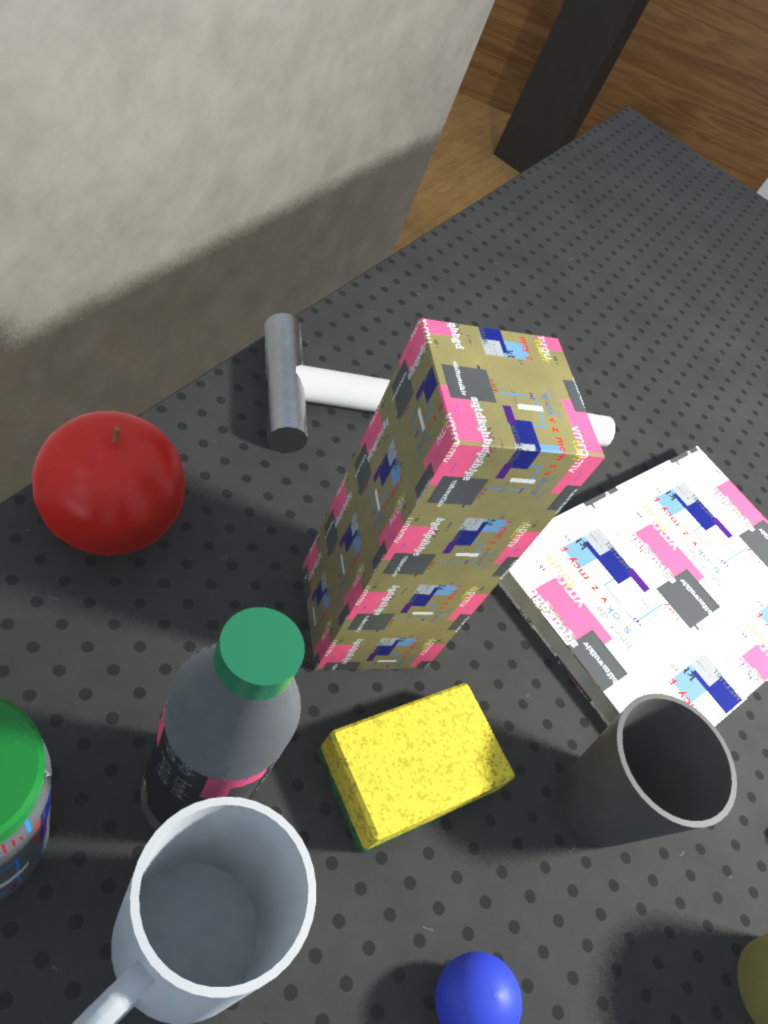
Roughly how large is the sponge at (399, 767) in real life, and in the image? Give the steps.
True span ≈ 9.2 cm
Opposite edges: (336, 797), (489, 727)
Apparent span = √((489 - 336)² + (797 - 727)²) = 168 px
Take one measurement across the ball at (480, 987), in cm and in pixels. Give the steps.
True span ≈ 3.7 cm
Opposite edges: (436, 987), (518, 987)
Apparent span = 518 - 436 = 82 px
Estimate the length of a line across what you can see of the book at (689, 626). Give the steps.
True span ≈ 17.1 cm
Opposite edges: (591, 499), (745, 699)
Apparent span = √((745 - 591)² + (699 - 499)²) = 252 px
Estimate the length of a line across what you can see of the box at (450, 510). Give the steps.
True span ≈ 9.9 cm
Opposite edges: (351, 464), (527, 547)
Apparent span = √((527 - 351)² + (547 - 464)²) = 195 px
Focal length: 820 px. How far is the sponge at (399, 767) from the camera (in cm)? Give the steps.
Depth = focal length × true span / apparent span = 820 × 9.2 / 168 = 44.9 cm
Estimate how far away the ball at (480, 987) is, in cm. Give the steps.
Depth = focal length × true span / apparent span = 820 × 3.7 / 82 = 37.0 cm
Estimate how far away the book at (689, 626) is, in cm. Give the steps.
Depth = focal length × true span / apparent span = 820 × 17.1 / 252 = 55.6 cm
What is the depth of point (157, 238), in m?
0.854
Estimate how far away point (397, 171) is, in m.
1.249
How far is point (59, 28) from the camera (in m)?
0.588
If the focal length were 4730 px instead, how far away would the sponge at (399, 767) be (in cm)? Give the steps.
Depth = focal length × true span / apparent span = 4730 × 9.2 / 168 = 259.0 cm
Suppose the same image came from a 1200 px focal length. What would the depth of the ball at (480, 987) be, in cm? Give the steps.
Depth = focal length × true span / apparent span = 1200 × 3.7 / 82 = 54.1 cm
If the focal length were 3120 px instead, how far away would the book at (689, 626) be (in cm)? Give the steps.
Depth = focal length × true span / apparent span = 3120 × 17.1 / 252 = 211.7 cm
